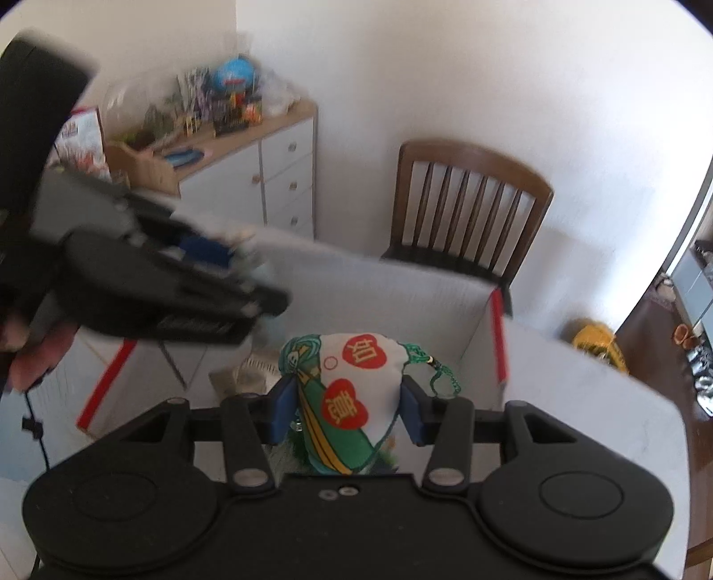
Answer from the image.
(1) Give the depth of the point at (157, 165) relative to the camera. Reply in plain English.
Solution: Along the camera's viewing axis, the point at (157, 165) is 55.9cm out.
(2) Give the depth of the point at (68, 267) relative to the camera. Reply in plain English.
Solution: Along the camera's viewing axis, the point at (68, 267) is 7.5cm out.
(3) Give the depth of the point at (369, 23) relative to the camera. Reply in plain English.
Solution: Along the camera's viewing axis, the point at (369, 23) is 70.9cm out.
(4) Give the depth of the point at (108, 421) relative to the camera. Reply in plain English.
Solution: Along the camera's viewing axis, the point at (108, 421) is 18.0cm out.
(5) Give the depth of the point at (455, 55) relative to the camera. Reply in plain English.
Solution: Along the camera's viewing axis, the point at (455, 55) is 69.1cm out.
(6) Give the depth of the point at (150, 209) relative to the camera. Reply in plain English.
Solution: Along the camera's viewing axis, the point at (150, 209) is 16.3cm out.
